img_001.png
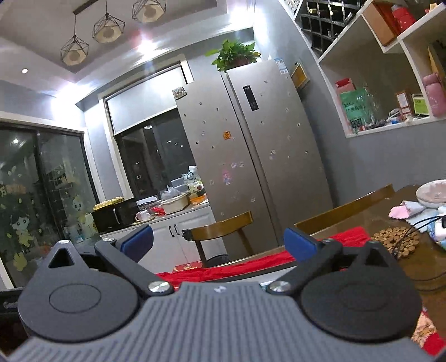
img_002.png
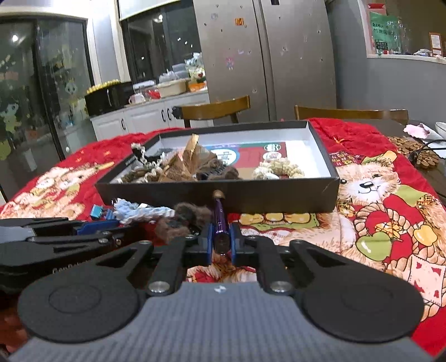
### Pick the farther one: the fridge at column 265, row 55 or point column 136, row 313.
fridge at column 265, row 55

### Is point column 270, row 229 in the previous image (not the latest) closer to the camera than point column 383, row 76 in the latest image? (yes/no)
No

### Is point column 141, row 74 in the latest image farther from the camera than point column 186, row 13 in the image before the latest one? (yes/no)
Yes

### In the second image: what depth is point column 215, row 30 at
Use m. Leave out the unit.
1.15

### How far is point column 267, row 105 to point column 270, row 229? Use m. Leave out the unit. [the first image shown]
0.95

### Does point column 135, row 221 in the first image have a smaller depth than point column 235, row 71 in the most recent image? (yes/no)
No

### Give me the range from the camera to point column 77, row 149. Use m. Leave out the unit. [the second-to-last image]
2.20

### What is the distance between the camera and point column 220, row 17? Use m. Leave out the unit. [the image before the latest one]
1.79

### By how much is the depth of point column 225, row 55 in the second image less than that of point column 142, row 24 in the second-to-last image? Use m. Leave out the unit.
0.35

